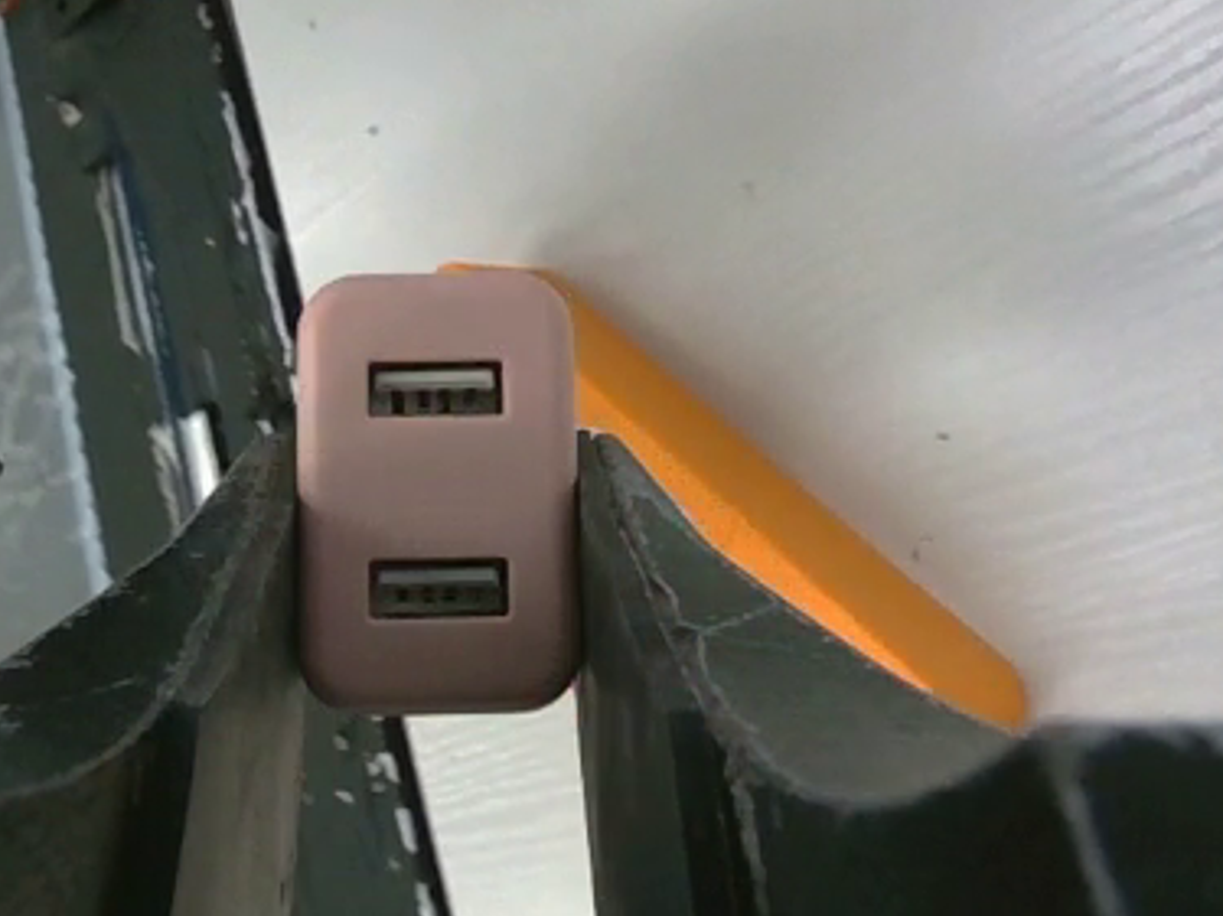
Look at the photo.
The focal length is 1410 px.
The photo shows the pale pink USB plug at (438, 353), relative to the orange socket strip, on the left.
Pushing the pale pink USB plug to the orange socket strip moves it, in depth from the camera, farther
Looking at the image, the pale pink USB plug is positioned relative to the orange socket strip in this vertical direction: up.
